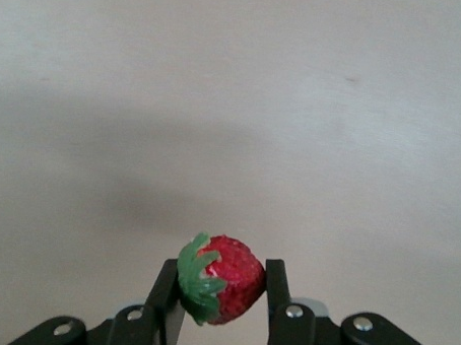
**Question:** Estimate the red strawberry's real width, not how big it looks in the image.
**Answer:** Best guess: 1.2 inches.

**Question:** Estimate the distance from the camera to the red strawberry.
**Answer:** 5.4 inches from the camera.

